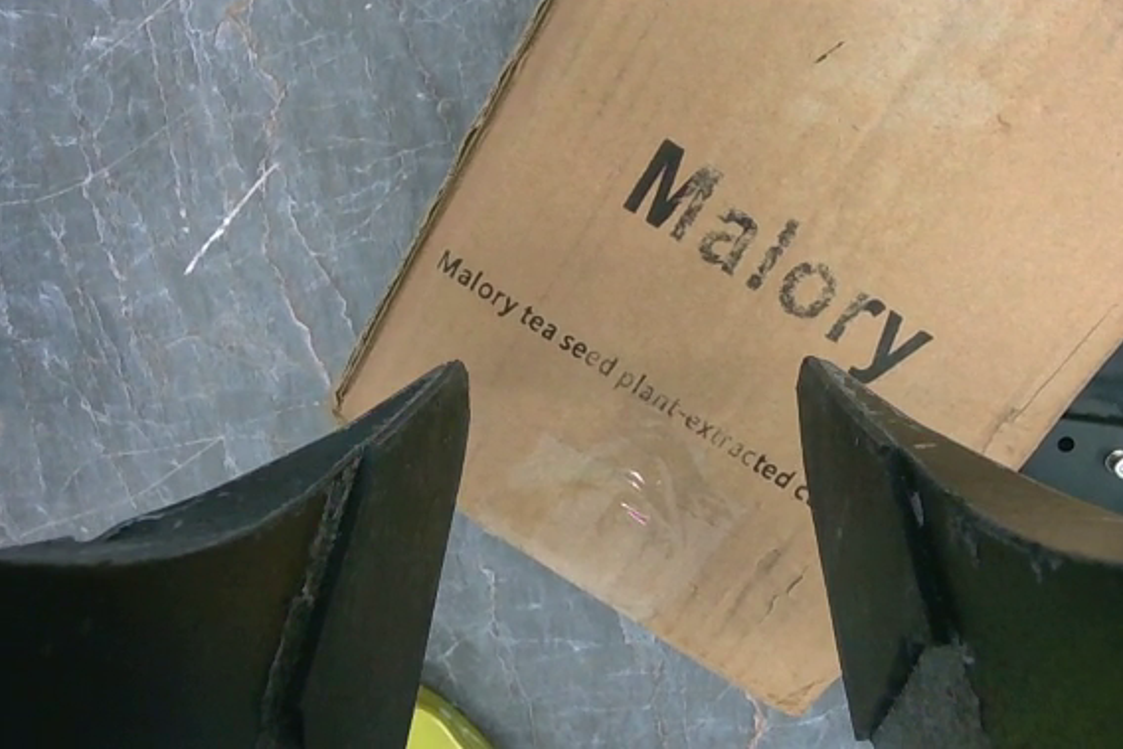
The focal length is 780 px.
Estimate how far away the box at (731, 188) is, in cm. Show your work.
Physical span ≈ 16.7 cm
Edge pixels: (517, 55), (1071, 399)
Apparent span = √((1071 - 517)² + (399 - 55)²) = 652 px
Depth = focal length × physical span / apparent span = 780 × 16.7 / 652 = 20.0 cm
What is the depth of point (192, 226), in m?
0.330
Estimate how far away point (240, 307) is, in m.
0.335
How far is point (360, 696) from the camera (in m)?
0.093
